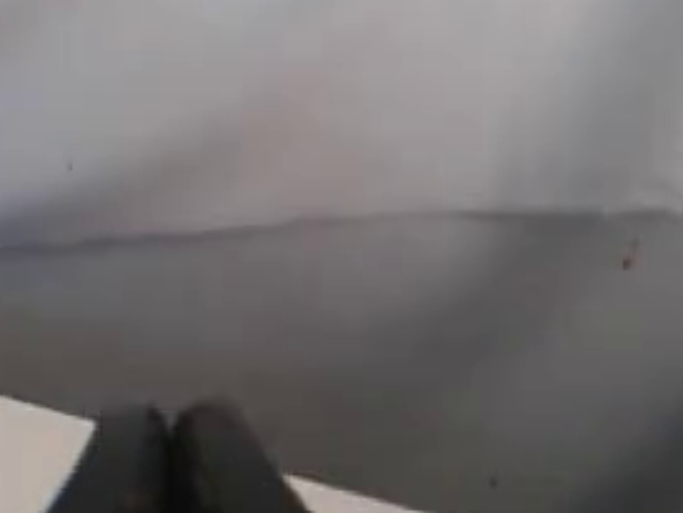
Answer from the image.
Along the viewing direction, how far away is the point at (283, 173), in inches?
41.3 inches
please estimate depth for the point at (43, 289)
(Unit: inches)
40.5 inches
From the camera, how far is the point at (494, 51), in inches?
41.5 inches
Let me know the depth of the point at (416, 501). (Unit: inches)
49.6 inches
